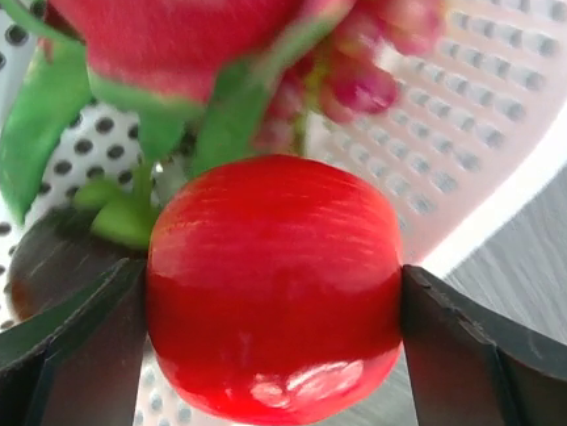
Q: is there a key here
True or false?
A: false
